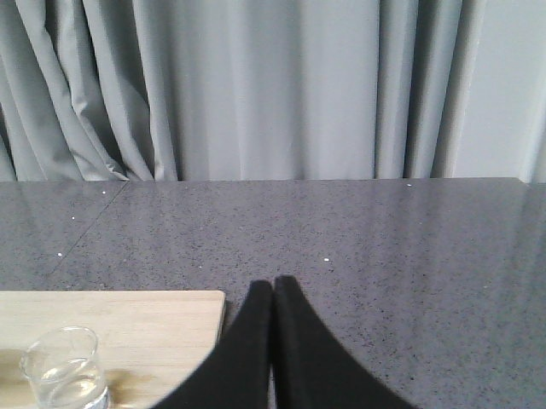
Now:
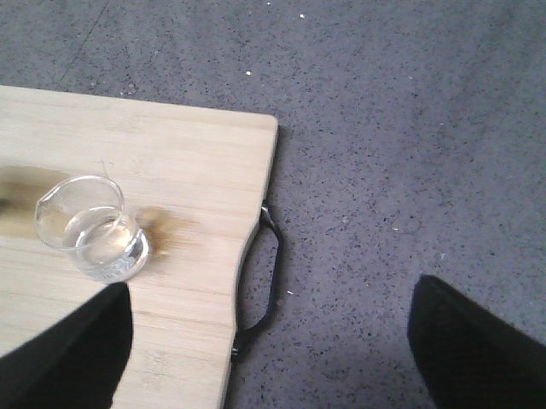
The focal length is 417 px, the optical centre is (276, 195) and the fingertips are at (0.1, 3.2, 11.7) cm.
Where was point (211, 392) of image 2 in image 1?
out of view
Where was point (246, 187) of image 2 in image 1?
[198, 344]
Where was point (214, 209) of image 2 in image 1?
[170, 364]
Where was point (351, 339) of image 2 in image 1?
out of view
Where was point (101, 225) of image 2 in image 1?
[73, 378]
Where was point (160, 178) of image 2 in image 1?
[124, 346]
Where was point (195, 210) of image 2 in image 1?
[153, 367]
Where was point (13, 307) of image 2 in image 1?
out of view
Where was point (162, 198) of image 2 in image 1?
[125, 361]
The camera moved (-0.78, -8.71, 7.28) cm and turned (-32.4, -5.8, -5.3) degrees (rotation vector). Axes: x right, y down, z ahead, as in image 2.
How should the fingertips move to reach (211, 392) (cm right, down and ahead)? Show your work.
In image 1: out of view, so can't triangulate
Depth by eye ≈ 23.9 cm
Right of the camera = (x - centre x) · depth / focal length = (211 - 276) · 23.9 / 417 = -3.7 cm
Down from the camera = (y - centre y) · depth / focal length = (392 - 195) · 23.9 / 417 = 11.3 cm
From the fingertips = (right, down, depth) - fingertips = (-3.7, 11.3, 23.9) - (0.1, 3.2, 11.7) = (-3.8, 8.1, 12.2) cm
Between the fingers? no
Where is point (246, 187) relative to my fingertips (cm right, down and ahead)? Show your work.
In image 1: (198, 344)
Lens distortion: small
With the camera's turn undone = (198, 344) rotated by (32.4, 5.8, 5.3) degrees = (242, 95)
Shift in y = 95 - 187 = -92 px
Pixels from centre = 95 - 195 = -100 px
Depth = (focal length · move down - pixels from centre · move ahead) / shift = (417 · (-8.71) - (-100) · 7.28) / (-92) = (-3632.07 - (-728)) / (-92) = -2904.07 / (-92) = 31.6 cm
Right of the camera = (x - centre x) · depth / focal length = (246 - 276) · 31.6 / 417 = -2.3 cm
Down from the camera = (y - centre y) · depth / focal length = (187 - 195) · 31.6 / 417 = -0.6 cm
From the fingertips = (right, down, depth) - fingertips = (-2.3, -0.6, 31.6) - (0.1, 3.2, 11.7) = (-2.4, -3.8, 19.9) cm
Between the fingers? no
